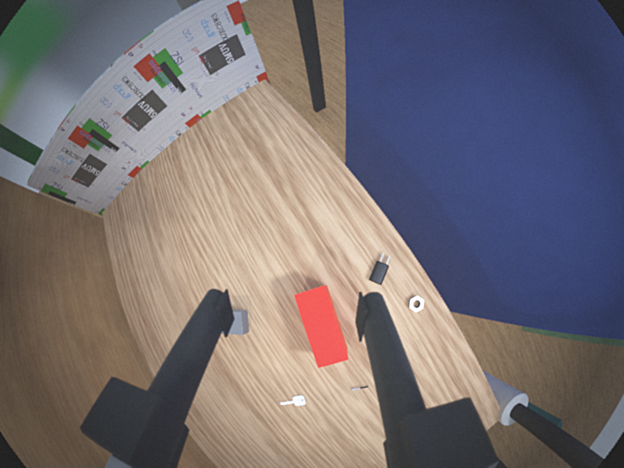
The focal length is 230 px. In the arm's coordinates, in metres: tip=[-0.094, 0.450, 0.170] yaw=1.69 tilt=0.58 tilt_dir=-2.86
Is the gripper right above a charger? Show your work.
Charger: at (379, 271)
Where the gripper would land: (324, 291)
Gap right in the image: about 0.092 m
Gap up in the image: about 0.030 m
Image right, in the arm's axes = (cos(yaw), sin(yaw)) = (cos(1.69), sin(1.69)) = (-0.119, 0.993)
Image up, in the arm's axes = (-sin(yaw), cos(yaw)) = (-0.993, -0.119)
Move = gap right * image right + gap up * image up = 0.092 * (-0.119, 0.993) + 0.030 * (-0.993, -0.119) = (-0.041, 0.088) m
Target = tip + move = (-0.094, 0.450) + (-0.041, 0.088) = (-0.135, 0.538) m
Distance to move = sqrt((-0.041)^2 + 0.088^2) = 0.097 m
Lined up (within 0.02 m)? 0.097 >= 0.02, so no
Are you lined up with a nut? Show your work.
Nut: at (419, 305)
Where the gripper would land: (324, 291)
Gap right in the image: about 0.170 m
Gap up in the image: about -0.035 m
Image right, in the arm's axes = (cos(yaw), sin(yaw)) = (cos(1.69), sin(1.69)) = (-0.119, 0.993)
Image up, in the arm's axes = (-sin(yaw), cos(yaw)) = (-0.993, -0.119)
Move = gap right * image right + gap up * image up = 0.170 * (-0.119, 0.993) + (-0.035) * (-0.993, -0.119) = (0.015, 0.173) m
Target = tip + move = (-0.094, 0.450) + (0.015, 0.173) = (-0.079, 0.623) m
Distance to move = sqrt(0.015^2 + 0.173^2) = 0.174 m
Lined up (within 0.02 m)? 0.174 >= 0.02, so no
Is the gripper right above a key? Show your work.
Key: at (296, 400)
Where the gripper would land: (324, 291)
Gap right in the image: about -0.057 m
Gap up in the image: about -0.227 m
Image right, in the arm's axes = (cos(yaw), sin(yaw)) = (cos(1.69), sin(1.69)) = (-0.119, 0.993)
Image up, in the arm's axes = (-sin(yaw), cos(yaw)) = (-0.993, -0.119)
Move = gap right * image right + gap up * image up = -0.057 * (-0.119, 0.993) + (-0.227) * (-0.993, -0.119) = (0.232, -0.030) m
Target = tip + move = (-0.094, 0.450) + (0.232, -0.030) = (0.138, 0.420) m
Distance to move = sqrt(0.232^2 + (-0.030)^2) = 0.234 m
Lined up (within 0.02 m)? 0.234 >= 0.02, so no
